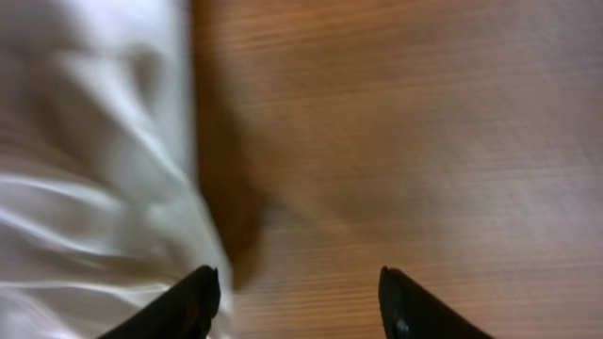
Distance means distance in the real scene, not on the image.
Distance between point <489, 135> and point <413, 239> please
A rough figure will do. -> 61 mm
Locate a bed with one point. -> Can't see any bed
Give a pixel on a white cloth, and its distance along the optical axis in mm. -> <95, 169>, 147 mm
